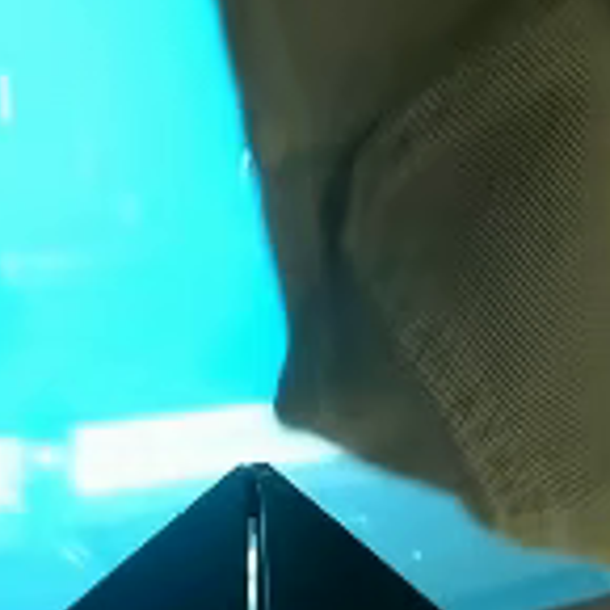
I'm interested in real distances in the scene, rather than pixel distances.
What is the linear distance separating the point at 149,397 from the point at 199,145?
2.51 inches

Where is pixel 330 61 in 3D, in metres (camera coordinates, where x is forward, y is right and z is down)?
(0.252, 0.006, -0.060)

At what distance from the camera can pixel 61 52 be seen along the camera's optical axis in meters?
0.223

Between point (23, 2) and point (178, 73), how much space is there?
0.131ft

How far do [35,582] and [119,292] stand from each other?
0.076 metres

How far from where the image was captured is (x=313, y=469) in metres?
0.282

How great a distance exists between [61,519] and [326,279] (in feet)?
0.301

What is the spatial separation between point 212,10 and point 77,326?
0.268ft

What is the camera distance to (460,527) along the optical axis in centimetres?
31.6

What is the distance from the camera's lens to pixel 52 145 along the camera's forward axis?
8.90 inches

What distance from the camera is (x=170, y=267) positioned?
247 mm

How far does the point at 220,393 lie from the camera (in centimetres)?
26.2

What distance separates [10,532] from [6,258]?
0.221 ft

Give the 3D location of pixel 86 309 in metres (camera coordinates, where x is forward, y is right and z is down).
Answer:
(0.238, -0.052, 0.001)

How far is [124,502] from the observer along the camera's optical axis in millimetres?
253

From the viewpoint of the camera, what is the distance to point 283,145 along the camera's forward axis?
0.256 meters

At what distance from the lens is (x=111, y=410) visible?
24.6 cm

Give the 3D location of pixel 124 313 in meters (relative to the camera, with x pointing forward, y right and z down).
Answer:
(0.243, -0.044, 0.002)
